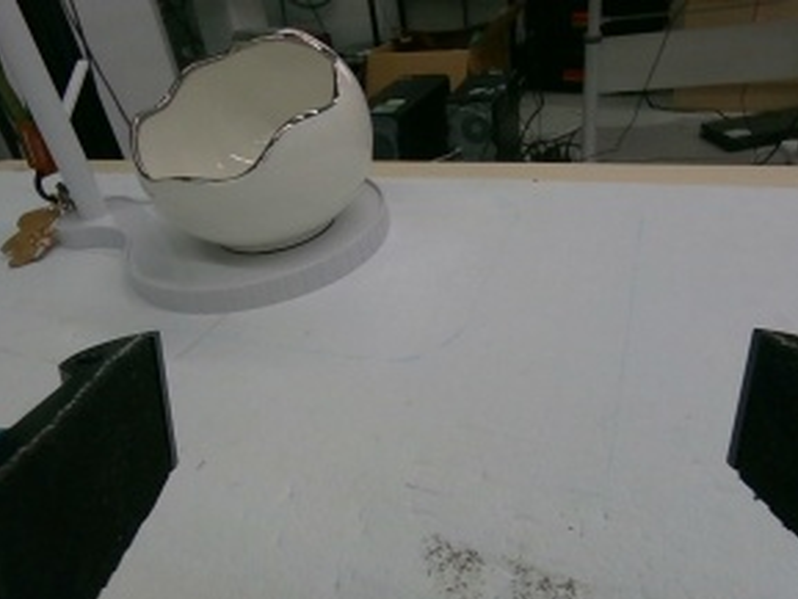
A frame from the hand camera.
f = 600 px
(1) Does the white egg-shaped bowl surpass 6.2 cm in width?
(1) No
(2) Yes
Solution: (2)
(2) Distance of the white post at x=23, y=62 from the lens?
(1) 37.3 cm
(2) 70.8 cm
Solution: (1)
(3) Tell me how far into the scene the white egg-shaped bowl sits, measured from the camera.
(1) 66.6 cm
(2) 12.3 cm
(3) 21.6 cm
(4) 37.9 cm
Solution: (4)
